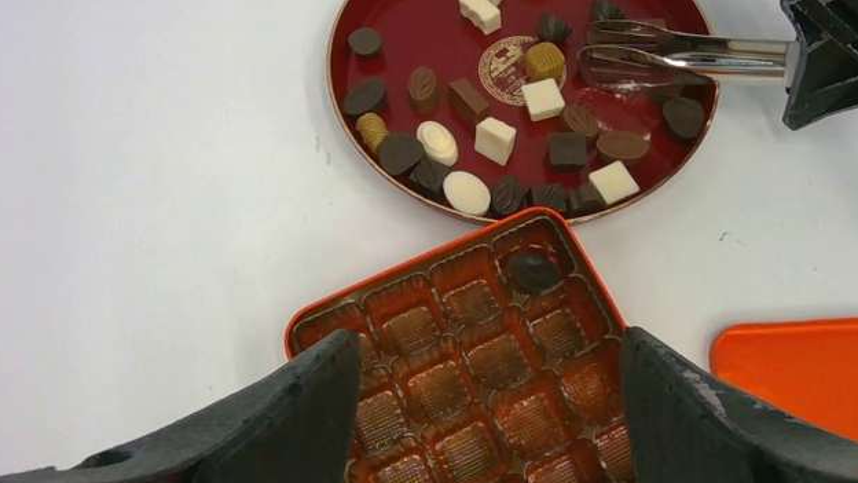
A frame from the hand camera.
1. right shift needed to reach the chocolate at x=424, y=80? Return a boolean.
False
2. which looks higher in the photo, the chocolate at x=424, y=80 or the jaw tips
The chocolate at x=424, y=80
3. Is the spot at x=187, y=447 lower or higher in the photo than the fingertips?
Lower
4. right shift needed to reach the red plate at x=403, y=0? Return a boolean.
False
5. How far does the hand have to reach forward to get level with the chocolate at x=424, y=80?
31.7 cm
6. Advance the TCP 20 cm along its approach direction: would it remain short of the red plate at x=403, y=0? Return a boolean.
True
